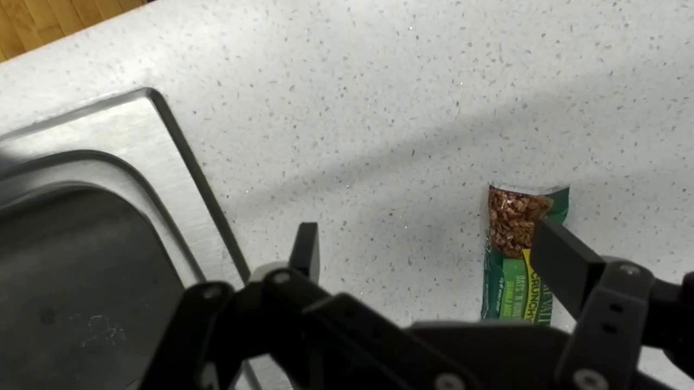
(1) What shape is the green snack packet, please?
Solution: A long, narrow rectangle
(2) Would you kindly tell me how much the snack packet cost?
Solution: The photo can't show its price
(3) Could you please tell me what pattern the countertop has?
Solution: Small scattered speckles
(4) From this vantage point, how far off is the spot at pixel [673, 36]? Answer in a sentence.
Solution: The distance from the camera to the spot at pixel [673, 36] is 23.5 cm.
